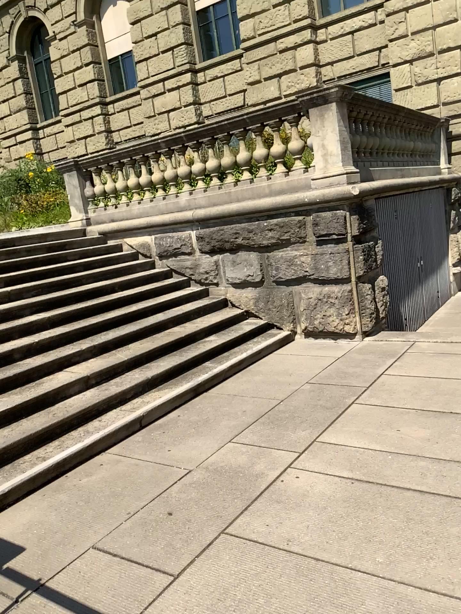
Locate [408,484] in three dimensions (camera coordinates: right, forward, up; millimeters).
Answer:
(1009, 2885, -1040)

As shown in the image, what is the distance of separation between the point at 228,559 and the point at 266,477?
2.57ft

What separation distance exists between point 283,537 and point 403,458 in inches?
41.9

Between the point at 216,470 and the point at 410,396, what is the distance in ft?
6.00

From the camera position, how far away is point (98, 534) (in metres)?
2.80

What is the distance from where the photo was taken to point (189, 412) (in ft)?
14.7

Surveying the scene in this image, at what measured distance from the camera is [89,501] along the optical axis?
3.16m

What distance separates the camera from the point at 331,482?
3.01 m

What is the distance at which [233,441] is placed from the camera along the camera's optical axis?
3.76 metres

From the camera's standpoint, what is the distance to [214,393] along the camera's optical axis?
489cm

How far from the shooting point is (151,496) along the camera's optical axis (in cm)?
312

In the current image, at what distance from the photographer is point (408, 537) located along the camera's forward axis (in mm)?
2424

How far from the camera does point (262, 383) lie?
16.3 feet

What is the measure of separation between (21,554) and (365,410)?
2.57m

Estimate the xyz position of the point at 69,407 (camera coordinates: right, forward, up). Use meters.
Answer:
(-1.34, 4.28, -0.90)

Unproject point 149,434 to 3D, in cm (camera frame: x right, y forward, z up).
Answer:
(-64, 404, -106)
